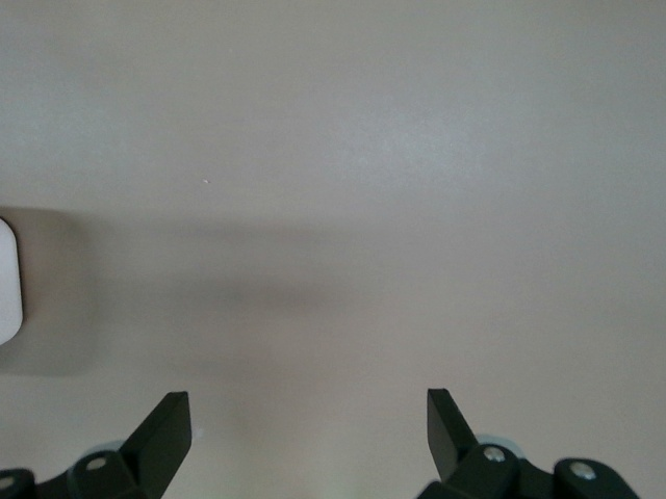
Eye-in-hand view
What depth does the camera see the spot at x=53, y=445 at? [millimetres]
638
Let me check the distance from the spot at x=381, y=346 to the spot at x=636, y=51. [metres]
0.515
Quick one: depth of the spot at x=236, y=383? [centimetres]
61.1
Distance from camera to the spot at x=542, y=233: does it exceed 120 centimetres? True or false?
False
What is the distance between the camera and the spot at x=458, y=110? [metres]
0.532
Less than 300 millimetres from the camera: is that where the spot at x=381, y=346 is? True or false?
False
